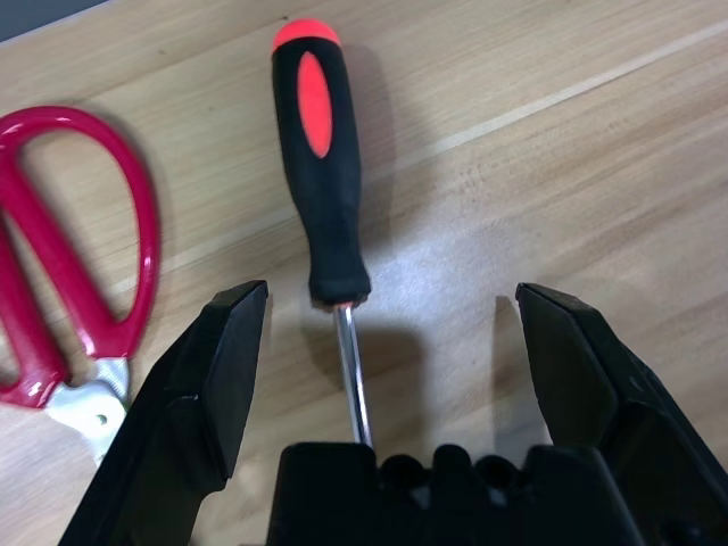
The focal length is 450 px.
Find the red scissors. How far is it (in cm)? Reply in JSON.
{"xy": [92, 408], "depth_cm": 13.5}
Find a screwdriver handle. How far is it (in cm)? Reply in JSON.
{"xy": [314, 108], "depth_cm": 12.6}
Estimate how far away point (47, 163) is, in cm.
14.8
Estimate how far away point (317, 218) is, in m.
0.12
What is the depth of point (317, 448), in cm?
6.4
